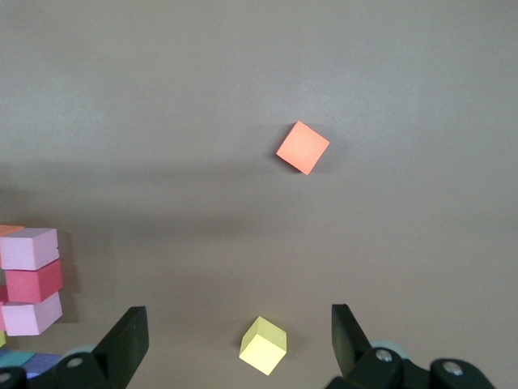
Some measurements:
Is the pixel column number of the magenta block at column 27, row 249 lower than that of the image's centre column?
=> yes
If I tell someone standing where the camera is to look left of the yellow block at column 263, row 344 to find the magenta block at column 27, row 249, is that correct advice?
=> yes
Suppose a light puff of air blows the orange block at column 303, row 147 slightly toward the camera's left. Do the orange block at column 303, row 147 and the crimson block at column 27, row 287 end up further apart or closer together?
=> closer together
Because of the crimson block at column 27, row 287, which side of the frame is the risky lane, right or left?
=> left
